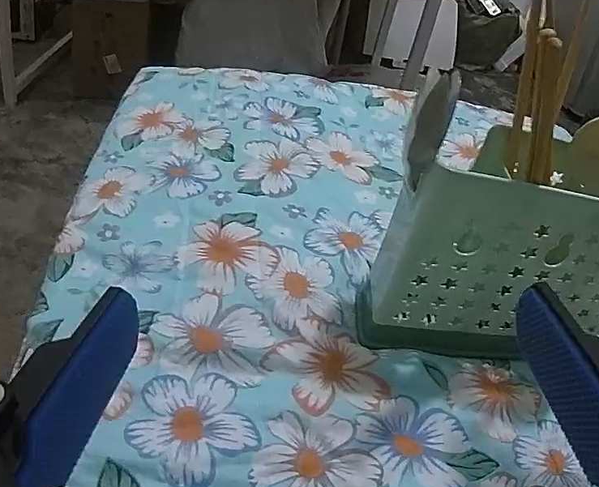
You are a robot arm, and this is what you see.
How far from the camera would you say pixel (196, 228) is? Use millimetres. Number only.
346
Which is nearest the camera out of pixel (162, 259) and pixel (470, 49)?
pixel (162, 259)
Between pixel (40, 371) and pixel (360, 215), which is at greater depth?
pixel (360, 215)
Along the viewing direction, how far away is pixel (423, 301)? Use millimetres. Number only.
288
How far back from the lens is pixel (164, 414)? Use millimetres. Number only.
247
